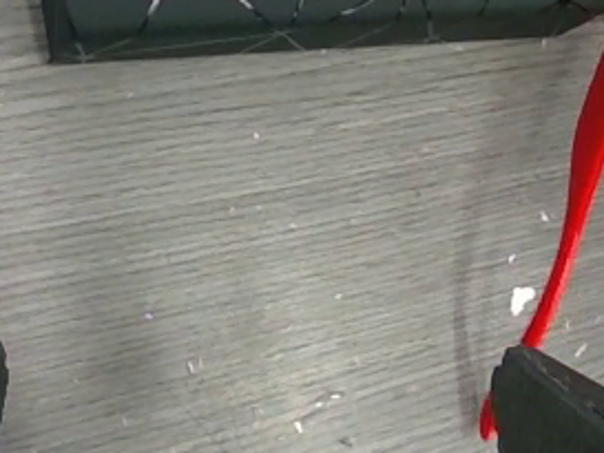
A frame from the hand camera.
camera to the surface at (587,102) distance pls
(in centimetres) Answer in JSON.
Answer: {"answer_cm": 27.0}
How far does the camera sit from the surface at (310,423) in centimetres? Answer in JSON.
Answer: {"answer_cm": 23.0}
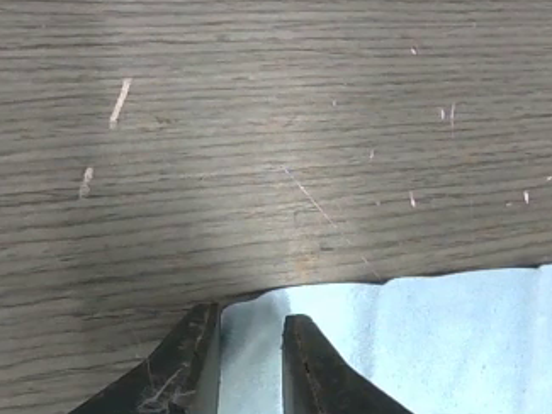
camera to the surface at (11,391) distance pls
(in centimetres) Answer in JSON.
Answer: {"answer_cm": 13.6}
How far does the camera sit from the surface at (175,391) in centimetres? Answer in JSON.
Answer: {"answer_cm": 9.3}
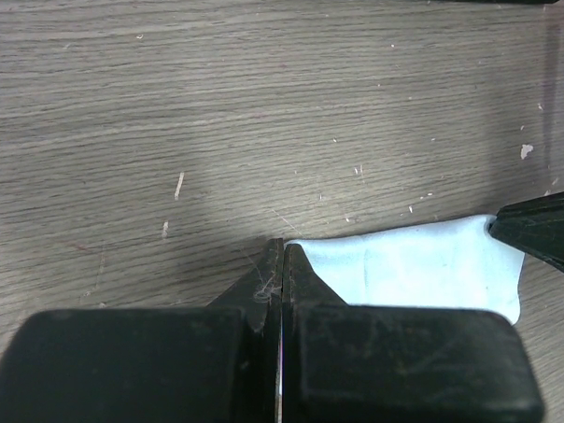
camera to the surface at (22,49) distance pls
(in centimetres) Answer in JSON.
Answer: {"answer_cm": 12.5}
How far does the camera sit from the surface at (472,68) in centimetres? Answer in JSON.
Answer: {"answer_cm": 18.6}
